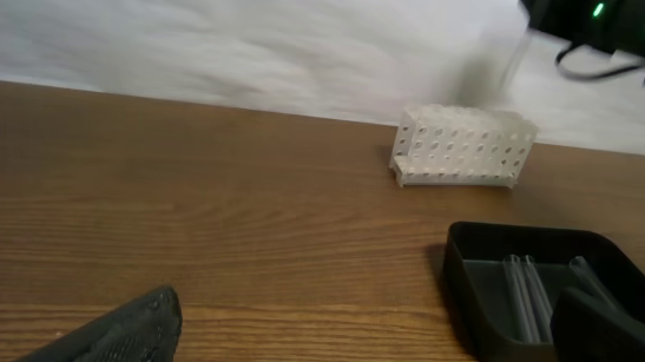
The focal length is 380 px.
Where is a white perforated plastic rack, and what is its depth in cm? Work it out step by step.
Pixel: (461, 145)
Endpoints: (394, 145), (530, 146)
Apparent span = sqrt((530 - 394)**2 + (146 - 145)**2) = 136 px
Real span ~ 18.1 cm
Depth = focal length * real span / apparent span = 380 * 18.1 / 136 = 50.6 cm
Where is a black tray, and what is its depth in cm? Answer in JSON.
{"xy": [480, 241], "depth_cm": 38.0}
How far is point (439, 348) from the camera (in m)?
0.302
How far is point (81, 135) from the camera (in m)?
0.467
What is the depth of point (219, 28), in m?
0.543
